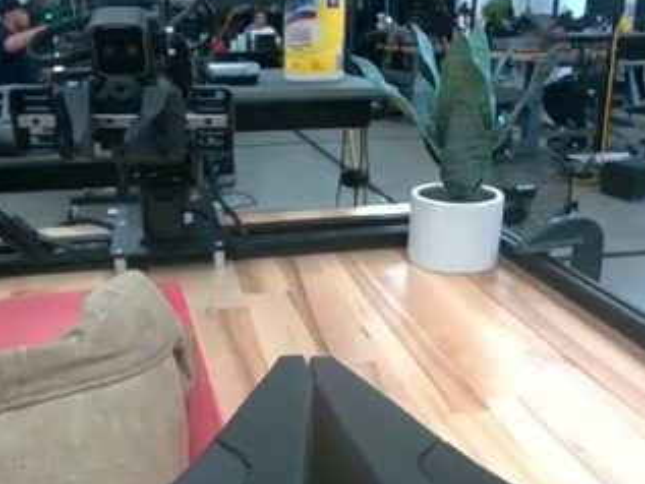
How far off is the surface at 88,224 from whoever took this picture?
820 mm.
The surface at 232,84 or the surface at 19,110: which one is farther away from the camera?
The surface at 232,84.
In this picture, how far from the camera is the surface at 149,245?
724 mm.
Going by depth from the camera, is the surface at 104,171 the nearer one relative to the surface at 544,434? True or false?
False.
camera to the surface at 444,224 distance pls
701 mm.
